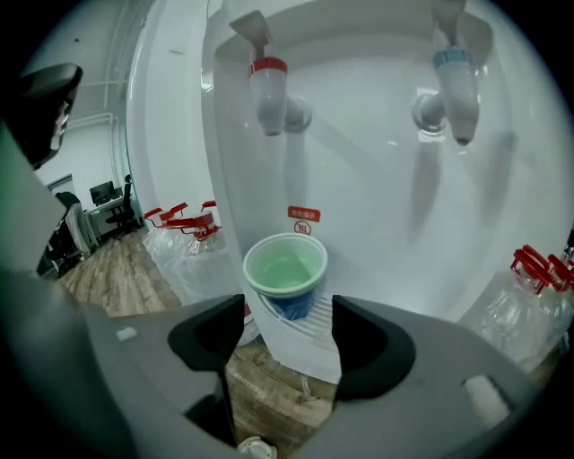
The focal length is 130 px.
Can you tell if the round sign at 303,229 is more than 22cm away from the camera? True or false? False
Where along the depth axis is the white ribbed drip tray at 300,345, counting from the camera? 23.0cm
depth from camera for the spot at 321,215 12.5cm
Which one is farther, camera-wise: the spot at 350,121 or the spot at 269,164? The spot at 269,164
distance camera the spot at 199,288 31.3cm
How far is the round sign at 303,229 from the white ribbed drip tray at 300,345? 26.1cm
